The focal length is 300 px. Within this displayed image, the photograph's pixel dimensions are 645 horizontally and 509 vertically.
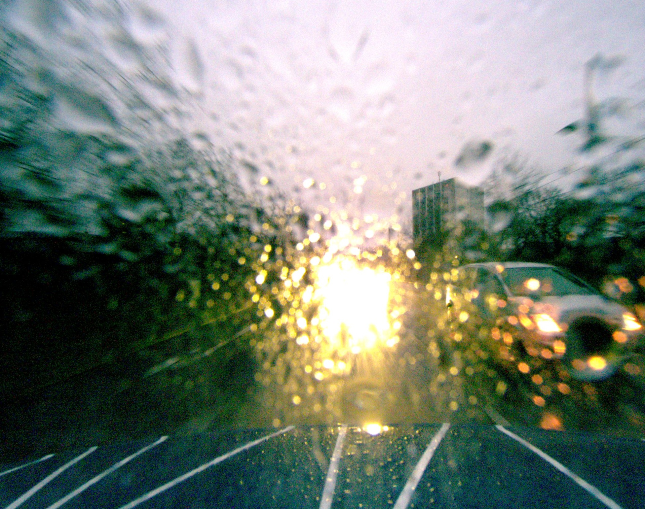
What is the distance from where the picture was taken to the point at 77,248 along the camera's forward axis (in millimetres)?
12568

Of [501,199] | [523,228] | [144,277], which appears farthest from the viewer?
[523,228]

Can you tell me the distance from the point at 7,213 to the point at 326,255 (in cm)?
5305

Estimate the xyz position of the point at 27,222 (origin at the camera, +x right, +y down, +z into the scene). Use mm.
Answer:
(-11416, -1189, 12800)

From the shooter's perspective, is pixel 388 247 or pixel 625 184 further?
pixel 388 247

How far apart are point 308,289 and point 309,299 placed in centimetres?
242

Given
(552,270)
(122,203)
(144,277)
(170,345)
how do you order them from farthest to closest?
(552,270) → (122,203) → (144,277) → (170,345)

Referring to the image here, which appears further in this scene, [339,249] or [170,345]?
[339,249]

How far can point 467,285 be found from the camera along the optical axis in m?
6.31

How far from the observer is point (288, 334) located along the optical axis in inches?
315

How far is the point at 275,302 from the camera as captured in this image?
1690 centimetres

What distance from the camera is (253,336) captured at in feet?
26.4

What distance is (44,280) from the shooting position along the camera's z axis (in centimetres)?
1005

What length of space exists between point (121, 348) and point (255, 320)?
438cm

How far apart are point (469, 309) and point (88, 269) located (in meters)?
14.4

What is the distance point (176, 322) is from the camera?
1002 centimetres

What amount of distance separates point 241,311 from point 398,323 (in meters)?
6.84

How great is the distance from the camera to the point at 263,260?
33.6 m

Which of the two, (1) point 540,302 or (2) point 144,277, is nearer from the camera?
(1) point 540,302

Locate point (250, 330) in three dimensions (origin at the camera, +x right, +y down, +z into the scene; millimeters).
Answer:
(-2057, 2233, 8873)

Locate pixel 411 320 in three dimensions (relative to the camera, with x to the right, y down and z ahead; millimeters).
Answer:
(2914, 2134, 9415)

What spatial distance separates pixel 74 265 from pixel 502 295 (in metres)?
15.0

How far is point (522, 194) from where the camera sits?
14625mm
